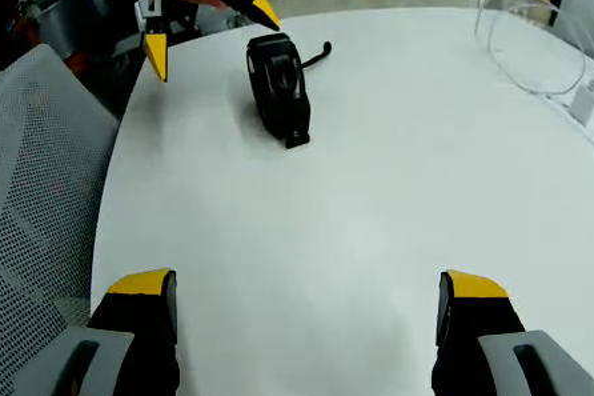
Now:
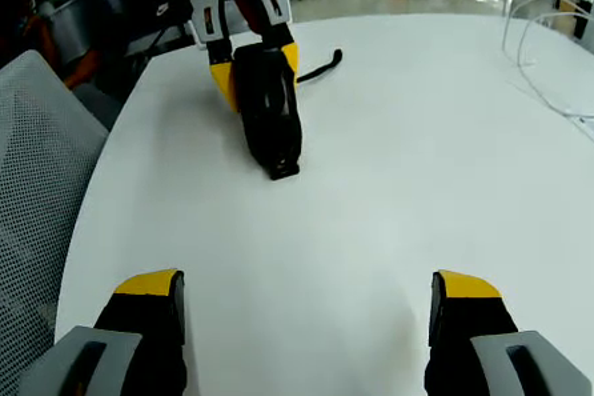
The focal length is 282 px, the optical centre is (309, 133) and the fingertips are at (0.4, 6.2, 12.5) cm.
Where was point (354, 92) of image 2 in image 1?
[340, 83]
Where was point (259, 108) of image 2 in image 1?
[276, 89]
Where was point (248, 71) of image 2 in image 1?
[262, 57]
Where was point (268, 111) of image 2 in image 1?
[284, 91]
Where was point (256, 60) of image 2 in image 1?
[269, 49]
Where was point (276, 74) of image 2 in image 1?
[289, 59]
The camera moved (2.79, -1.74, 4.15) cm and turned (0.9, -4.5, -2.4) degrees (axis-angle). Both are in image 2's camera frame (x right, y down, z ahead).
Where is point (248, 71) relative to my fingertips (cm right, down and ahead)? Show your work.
Match in image 1: (262, 57)
Lens distortion: small
With the camera's turn undone = (262, 57) rotated by (-0.9, 4.5, 2.4) degrees = (288, 61)
Parallax in x = 288 - 248 = 40 px
Pixels from centre = 288 - 309 = -21 px
Depth = (focal length * move right - pixels from centre * move ahead) / parallax = (282 * 2.79 - (-21) * 4.15) / 40 = (786.78 - (-87.15)) / 40 = 873.93 / 40 = 21.8 cm
Right of the camera ≈ -4.9 cm
Down from the camera ≈ -5.0 cm
From the fingertips = (right, down, depth) - fingertips = (-4.9, -5.0, 21.8) - (0.4, 6.2, 12.5) = (-5.3, -11.2, 9.3) cm
Between the fingers? no
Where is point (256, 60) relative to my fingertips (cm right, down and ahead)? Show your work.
Match in image 1: (269, 49)
Lens distortion: small
With the camera's turn undone = (269, 49) rotated by (-0.9, 4.5, 2.4) degrees = (295, 53)
Parallax in x = 295 - 256 = 39 px
Pixels from centre = 295 - 309 = -14 px
Depth = (focal length * move right - pixels from centre * move ahead) / parallax = (282 * 2.79 - (-14) * 4.15) / 39 = (786.78 - (-58.1)) / 39 = 844.88 / 39 = 21.7 cm
Right of the camera ≈ -4.2 cm
Down from the camera ≈ -5.8 cm
From the fingertips = (right, down, depth) - fingertips = (-4.2, -5.8, 21.7) - (0.4, 6.2, 12.5) = (-4.6, -12.0, 9.2) cm
Between the fingers? no
